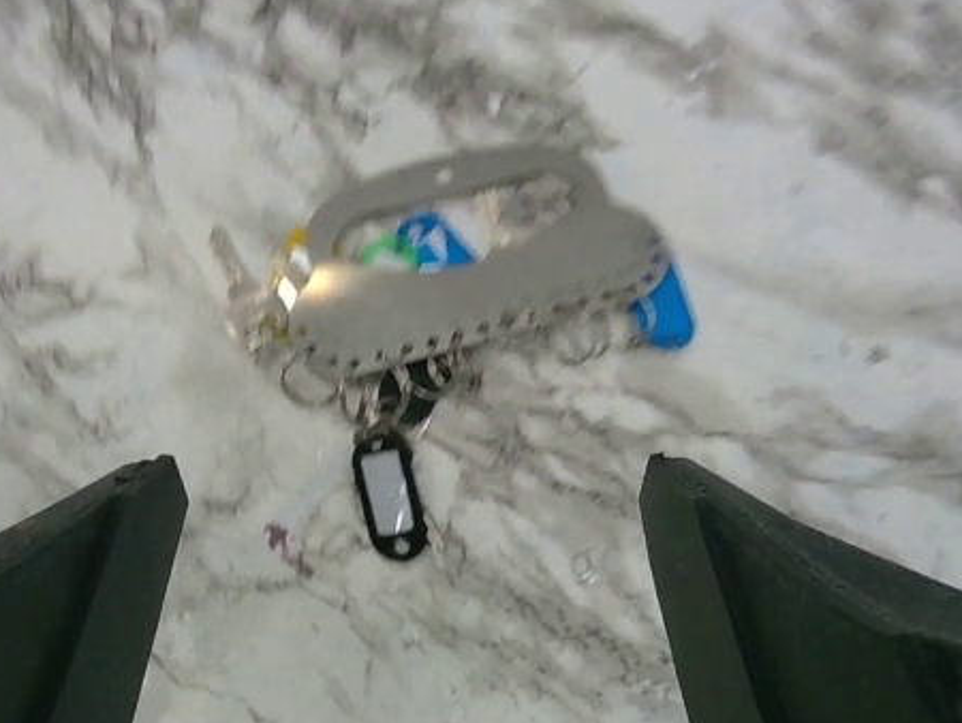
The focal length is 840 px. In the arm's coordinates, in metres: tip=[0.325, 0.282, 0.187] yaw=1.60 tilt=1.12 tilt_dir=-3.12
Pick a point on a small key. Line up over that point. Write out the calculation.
Small key: pixel (257, 317)
Going straight down, the gripper lands at: (421, 539)
Error right in the picture ≈ -0.064 m
Error up in the picture ≈ 0.087 m
Picture right, in the arm's axes = (cos(yaw), sin(yaw)) = (cos(1.60), sin(1.60)) = (-0.029, 1.000)
Picture up, in the arm's axes = (-sin(yaw), cos(yaw)) = (-1.000, -0.029)
Move = error right × picture right + error up × picture up = -0.064 × (-0.029, 1.000) + 0.087 × (-1.000, -0.029) = (-0.085, -0.067) m
Target = tip + move = (0.325, 0.282) + (-0.085, -0.067) = (0.240, 0.215) m
Length of the move = √((-0.085)² + (-0.067)²) = 0.108 m
Lined up before the move (within 0.02 m)? 0.108 ≥ 0.02, so no
